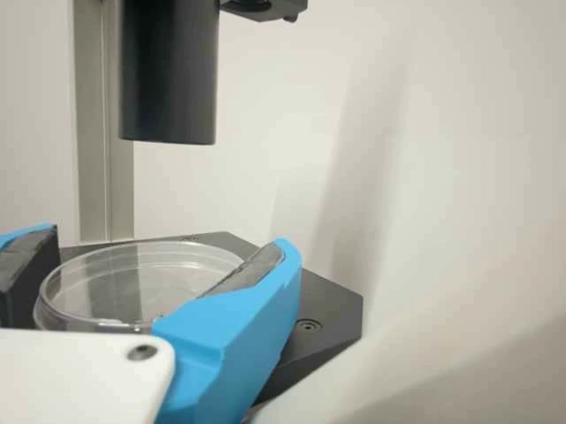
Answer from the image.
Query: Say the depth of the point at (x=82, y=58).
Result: 11.6 inches, roughly.
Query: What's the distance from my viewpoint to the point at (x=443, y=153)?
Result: 9.8 inches or so.
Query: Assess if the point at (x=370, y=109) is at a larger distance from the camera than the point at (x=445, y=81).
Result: yes
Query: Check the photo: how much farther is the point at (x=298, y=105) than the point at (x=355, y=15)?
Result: 2.7 inches.
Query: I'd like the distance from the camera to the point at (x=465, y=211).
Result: I'd say 9.5 inches.
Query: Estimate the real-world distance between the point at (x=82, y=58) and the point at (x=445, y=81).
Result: Just about 10.2 inches.
